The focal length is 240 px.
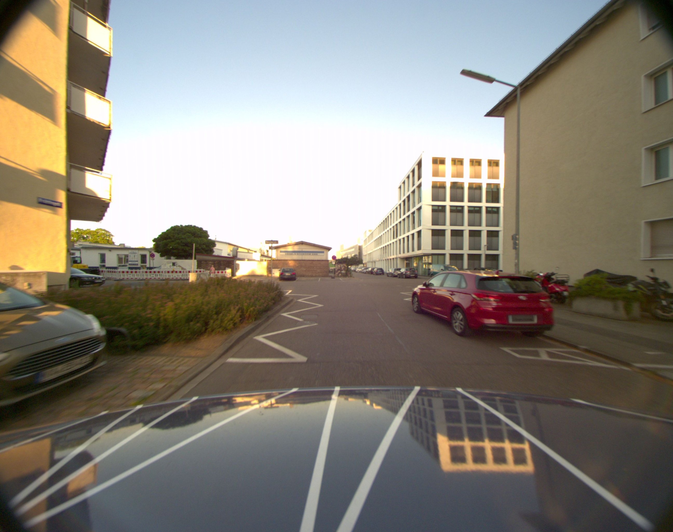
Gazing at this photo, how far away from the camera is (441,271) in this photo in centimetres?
2796

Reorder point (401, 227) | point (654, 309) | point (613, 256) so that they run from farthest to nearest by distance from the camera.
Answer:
1. point (401, 227)
2. point (613, 256)
3. point (654, 309)

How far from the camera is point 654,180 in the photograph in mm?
8801

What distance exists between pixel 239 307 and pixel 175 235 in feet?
101

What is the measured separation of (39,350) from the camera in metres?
2.52

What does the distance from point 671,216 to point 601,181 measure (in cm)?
279

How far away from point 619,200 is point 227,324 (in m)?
15.0

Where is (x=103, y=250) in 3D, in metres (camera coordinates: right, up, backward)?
(-34.73, 2.64, -35.08)

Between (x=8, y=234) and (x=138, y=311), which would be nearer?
(x=138, y=311)

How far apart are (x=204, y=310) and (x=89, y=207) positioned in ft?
28.7

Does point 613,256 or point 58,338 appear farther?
point 613,256

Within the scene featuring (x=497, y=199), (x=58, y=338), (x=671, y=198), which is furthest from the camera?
(x=497, y=199)

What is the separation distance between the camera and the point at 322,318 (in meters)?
7.83

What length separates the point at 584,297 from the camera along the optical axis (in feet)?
22.6

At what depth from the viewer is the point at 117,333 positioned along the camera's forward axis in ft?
13.7

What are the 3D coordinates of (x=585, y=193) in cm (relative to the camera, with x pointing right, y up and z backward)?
(1126, 342, -1075)

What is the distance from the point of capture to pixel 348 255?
3305cm

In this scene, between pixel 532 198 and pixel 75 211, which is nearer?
pixel 75 211

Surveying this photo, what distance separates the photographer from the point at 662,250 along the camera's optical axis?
8.53 m

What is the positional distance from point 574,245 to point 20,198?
20.7m

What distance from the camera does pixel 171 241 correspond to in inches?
1190

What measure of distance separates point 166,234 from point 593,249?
3869cm

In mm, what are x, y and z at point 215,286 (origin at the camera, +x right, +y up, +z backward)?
(-4889, -697, -9477)
